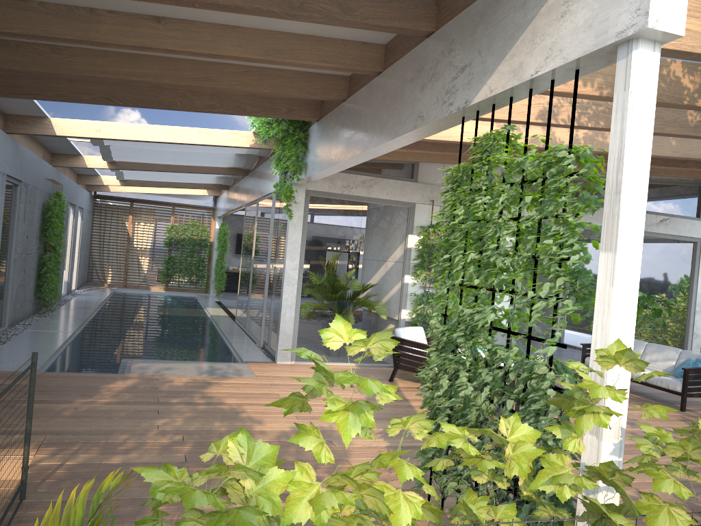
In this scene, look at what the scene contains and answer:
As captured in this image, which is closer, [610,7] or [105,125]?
[610,7]

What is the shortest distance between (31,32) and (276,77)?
2.42m

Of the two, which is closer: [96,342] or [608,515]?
[608,515]

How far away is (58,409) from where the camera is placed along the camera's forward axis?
5.71m

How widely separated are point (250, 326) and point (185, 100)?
5.64 metres

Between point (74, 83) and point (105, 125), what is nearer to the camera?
point (74, 83)

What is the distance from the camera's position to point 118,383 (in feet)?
22.9

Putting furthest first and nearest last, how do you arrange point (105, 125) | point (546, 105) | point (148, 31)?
point (105, 125), point (546, 105), point (148, 31)

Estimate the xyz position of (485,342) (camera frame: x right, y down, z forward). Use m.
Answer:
(0.80, 0.47, 3.58)

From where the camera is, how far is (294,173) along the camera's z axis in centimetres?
852

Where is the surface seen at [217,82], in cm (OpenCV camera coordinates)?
(-138, -187, 629)

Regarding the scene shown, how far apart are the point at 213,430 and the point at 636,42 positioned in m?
4.54

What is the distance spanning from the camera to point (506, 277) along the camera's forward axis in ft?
11.2

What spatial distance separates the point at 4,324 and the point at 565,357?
9589mm

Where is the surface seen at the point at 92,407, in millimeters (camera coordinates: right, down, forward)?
(-2508, 1402, 5908)

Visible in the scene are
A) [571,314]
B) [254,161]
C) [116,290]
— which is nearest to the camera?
[571,314]

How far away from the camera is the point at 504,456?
2150 mm

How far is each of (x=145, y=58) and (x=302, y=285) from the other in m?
4.21

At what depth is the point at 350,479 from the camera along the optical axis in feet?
5.49

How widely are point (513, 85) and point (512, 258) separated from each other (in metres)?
0.98

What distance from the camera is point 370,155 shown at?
20.0 feet

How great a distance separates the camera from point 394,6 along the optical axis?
4.47 meters

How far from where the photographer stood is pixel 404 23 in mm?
4495
